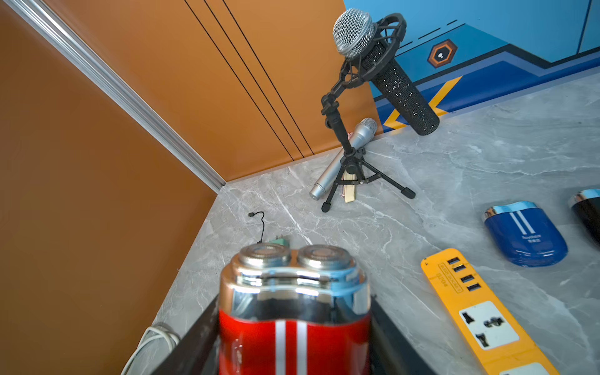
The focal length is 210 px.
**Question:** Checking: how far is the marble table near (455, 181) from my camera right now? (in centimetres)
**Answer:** 35.0 cm.

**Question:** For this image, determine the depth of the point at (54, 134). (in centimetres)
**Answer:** 48.3 cm.

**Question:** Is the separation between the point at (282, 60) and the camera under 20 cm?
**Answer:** No.

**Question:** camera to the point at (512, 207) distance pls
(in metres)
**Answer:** 0.260 m.

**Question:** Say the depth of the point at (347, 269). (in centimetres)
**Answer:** 7.3 cm.

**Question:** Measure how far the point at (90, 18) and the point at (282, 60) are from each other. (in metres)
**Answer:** 0.469 m.

